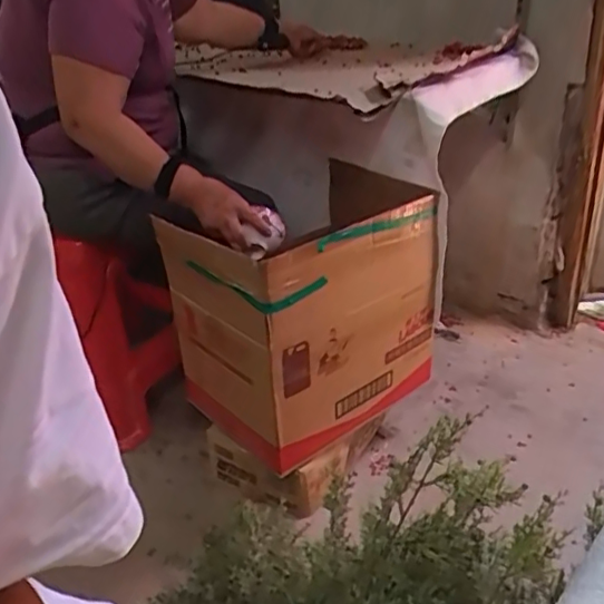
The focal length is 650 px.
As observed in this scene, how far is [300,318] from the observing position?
1044 mm

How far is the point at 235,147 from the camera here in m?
1.52

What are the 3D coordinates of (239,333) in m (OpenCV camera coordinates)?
(-0.106, 0.053, 1.087)

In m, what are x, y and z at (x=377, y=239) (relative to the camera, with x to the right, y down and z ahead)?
(0.128, -0.107, 1.106)

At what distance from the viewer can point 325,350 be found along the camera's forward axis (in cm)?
110.8

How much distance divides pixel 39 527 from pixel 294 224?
1267 mm

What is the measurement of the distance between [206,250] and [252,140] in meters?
0.47

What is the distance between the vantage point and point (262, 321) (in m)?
1.02

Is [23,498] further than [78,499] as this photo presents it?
No

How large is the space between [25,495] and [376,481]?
46.26 inches

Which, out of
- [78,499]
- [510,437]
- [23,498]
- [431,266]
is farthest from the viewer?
[510,437]

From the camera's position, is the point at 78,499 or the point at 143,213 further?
the point at 143,213

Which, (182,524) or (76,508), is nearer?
(76,508)

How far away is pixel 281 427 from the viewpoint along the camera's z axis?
3.690 feet

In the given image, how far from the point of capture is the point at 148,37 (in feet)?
3.78

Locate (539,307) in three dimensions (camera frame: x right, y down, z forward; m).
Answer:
(0.631, 0.013, 1.718)

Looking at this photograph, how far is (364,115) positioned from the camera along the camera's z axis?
3.773 ft

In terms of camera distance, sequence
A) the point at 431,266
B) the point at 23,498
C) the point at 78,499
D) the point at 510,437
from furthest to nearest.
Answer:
the point at 510,437
the point at 431,266
the point at 78,499
the point at 23,498

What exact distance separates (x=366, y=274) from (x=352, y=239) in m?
0.08

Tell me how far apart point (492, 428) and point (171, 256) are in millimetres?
784

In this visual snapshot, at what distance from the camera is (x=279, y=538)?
1.10m

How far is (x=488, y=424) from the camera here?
1.42m

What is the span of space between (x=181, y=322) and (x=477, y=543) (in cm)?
73.6
